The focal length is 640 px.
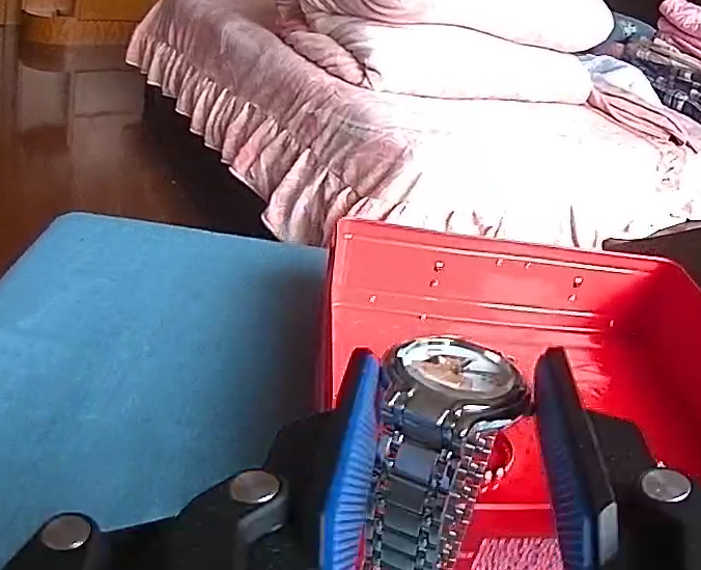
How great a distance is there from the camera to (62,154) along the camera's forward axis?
1.90 meters

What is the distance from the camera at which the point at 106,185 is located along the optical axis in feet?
5.81

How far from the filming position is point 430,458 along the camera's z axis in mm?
112

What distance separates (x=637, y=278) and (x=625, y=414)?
0.356ft

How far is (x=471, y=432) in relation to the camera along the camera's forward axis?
0.363ft

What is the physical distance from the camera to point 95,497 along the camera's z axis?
10.48 inches

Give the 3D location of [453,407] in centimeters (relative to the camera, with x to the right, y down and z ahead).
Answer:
(1.8, 2.3, 11.4)

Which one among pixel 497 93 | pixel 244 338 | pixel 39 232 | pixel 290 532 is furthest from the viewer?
pixel 39 232

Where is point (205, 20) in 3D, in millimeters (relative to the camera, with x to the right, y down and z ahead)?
(-445, -751, 1718)

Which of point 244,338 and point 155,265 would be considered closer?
point 244,338

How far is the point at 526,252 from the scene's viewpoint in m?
0.42

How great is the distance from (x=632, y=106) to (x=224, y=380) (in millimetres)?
1398

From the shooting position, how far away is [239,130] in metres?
1.40

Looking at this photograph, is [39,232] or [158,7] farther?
[158,7]

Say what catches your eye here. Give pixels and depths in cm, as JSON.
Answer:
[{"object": "blue table", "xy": [94, 357], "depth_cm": 34.7}, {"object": "open red tin", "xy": [665, 357], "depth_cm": 41.6}, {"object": "silver watch", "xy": [447, 435], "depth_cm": 11.0}]

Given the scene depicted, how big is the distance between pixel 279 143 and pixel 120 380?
0.96m

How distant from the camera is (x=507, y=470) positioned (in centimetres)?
31.8

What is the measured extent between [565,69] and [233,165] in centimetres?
78.8
